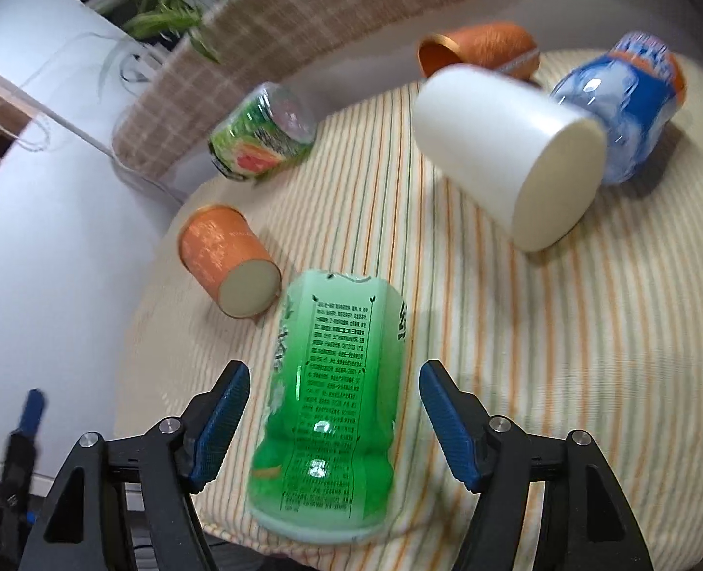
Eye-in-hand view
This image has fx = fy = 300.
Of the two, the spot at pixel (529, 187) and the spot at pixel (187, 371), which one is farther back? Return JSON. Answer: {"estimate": "spot at pixel (187, 371)"}
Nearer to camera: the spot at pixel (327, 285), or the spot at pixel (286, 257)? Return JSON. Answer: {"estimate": "spot at pixel (327, 285)"}
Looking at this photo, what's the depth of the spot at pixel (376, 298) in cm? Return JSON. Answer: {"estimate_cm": 12.0}
